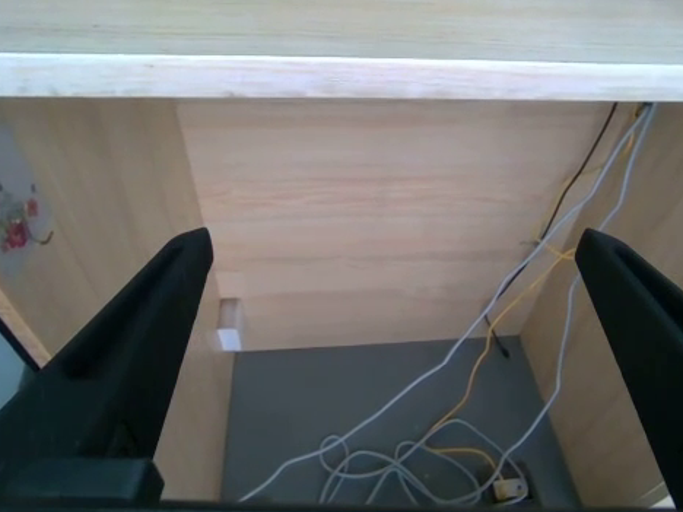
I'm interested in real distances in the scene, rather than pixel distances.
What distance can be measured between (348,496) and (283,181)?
2.098 ft

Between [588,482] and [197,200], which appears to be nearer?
[197,200]

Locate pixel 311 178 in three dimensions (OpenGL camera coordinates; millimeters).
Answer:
(-49, 128, -849)

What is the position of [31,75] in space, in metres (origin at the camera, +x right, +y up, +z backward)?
(-0.115, 0.067, -0.191)

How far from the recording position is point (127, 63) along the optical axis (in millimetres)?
190

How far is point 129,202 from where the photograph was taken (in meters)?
0.53

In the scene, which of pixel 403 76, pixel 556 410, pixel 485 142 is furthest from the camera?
pixel 556 410

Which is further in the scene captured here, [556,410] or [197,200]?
[556,410]

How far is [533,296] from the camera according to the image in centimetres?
112.5

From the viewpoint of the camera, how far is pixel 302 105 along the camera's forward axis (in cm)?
76.3

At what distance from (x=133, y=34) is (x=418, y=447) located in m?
1.01

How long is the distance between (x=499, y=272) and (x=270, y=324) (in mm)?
523

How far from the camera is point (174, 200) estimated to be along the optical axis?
706 millimetres

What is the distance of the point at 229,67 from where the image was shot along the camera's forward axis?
0.19m

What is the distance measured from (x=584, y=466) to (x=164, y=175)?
3.149 ft

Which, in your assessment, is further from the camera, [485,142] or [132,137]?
[485,142]

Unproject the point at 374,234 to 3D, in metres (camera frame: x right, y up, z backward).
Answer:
(0.066, 0.038, -0.952)

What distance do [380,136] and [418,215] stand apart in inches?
7.48

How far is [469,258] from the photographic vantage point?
40.36 inches

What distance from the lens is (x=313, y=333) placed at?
1.16 m

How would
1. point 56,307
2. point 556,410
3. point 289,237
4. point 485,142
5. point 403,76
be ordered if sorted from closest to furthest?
1. point 403,76
2. point 56,307
3. point 485,142
4. point 289,237
5. point 556,410

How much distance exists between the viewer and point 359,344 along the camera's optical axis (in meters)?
1.21

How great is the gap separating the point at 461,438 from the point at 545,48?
1.00 m
